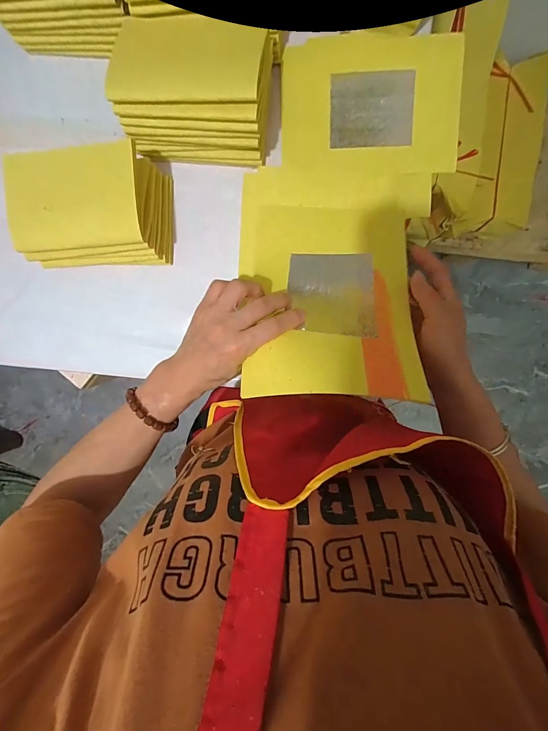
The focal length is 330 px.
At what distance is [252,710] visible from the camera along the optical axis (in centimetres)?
11.7

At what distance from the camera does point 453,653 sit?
0.136 m

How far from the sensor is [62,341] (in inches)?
19.85

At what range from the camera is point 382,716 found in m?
0.113

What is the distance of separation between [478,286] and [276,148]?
3.903 ft

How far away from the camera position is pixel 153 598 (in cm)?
15.5

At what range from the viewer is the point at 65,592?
0.201 m

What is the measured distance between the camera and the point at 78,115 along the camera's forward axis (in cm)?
44.4

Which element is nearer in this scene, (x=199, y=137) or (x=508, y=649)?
(x=508, y=649)

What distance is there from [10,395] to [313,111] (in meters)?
1.667

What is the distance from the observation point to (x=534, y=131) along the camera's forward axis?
37.96 inches

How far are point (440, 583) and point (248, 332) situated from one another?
206 millimetres

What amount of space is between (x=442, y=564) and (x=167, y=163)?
20.43 inches

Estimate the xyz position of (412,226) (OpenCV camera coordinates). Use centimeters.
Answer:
(45.2, -45.2, 106.0)

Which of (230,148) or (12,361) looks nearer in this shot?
(230,148)

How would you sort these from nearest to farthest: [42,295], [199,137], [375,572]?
[375,572]
[199,137]
[42,295]

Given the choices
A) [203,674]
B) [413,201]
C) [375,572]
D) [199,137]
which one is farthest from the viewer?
[413,201]

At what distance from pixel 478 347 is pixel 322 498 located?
4.454 feet

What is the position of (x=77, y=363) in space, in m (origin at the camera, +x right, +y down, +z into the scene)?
(-0.305, -0.004, 0.507)

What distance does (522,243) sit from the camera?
3.961ft

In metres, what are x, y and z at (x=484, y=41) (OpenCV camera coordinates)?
(0.512, -0.786, 0.790)

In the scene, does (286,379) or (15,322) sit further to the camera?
(15,322)

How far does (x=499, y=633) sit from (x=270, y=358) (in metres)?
0.215
